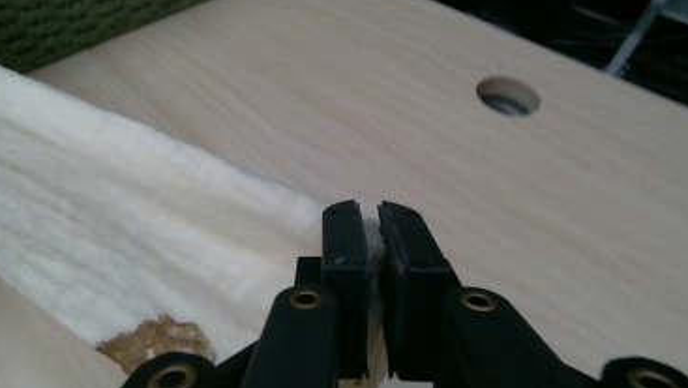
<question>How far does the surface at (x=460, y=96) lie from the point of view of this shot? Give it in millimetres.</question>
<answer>323 millimeters</answer>
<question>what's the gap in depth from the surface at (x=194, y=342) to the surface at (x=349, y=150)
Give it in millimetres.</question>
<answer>186 millimeters</answer>
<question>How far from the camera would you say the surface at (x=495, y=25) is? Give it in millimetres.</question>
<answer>1640 millimeters</answer>
